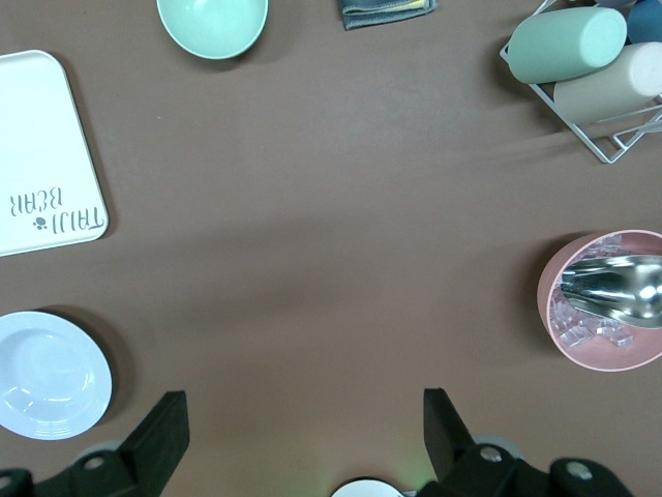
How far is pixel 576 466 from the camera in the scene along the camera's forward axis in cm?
9.7

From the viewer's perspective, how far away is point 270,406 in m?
0.66

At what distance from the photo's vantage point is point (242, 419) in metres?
0.67

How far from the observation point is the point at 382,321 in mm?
627

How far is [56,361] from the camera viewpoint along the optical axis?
632 millimetres

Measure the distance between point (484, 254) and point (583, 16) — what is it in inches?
12.42

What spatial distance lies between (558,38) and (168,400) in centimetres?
49.5

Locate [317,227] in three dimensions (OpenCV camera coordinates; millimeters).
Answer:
(-24, -34, 595)

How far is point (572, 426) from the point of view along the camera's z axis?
2.171 ft

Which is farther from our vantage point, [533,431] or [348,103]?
[533,431]

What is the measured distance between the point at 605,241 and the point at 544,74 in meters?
0.25

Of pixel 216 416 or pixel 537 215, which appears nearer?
pixel 537 215

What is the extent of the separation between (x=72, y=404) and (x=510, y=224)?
0.74 m

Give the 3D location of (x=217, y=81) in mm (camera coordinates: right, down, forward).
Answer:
(-160, -234, 551)

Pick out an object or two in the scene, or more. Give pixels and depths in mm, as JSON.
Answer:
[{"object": "plate", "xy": [93, 362], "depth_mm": 616}]

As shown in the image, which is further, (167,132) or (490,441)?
(490,441)

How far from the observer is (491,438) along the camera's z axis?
0.66 m

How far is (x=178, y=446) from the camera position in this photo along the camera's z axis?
139 millimetres
